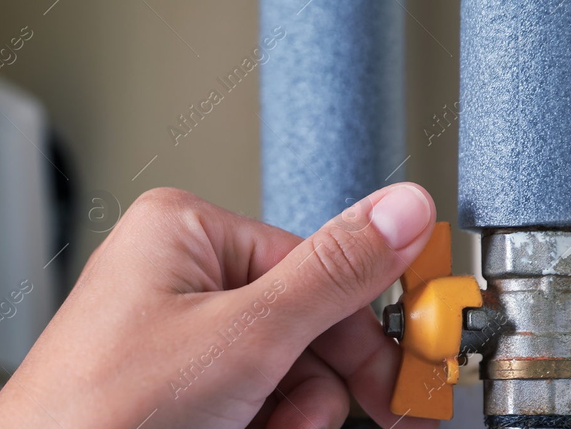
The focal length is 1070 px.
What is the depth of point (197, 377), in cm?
28.3
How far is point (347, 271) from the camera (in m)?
0.286
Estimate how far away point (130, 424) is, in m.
0.279
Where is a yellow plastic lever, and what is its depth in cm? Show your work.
Pixel: (432, 329)
Opposite edges: (421, 417), (444, 222)
Size in pixels = sqrt((444 - 421)^2 + (417 - 222)^2) = 196 px
Real size: about 5.5 cm
Distance from the camera = focal length * real size / size in pixels = 1070 * 5.5 / 196 = 30.0 cm
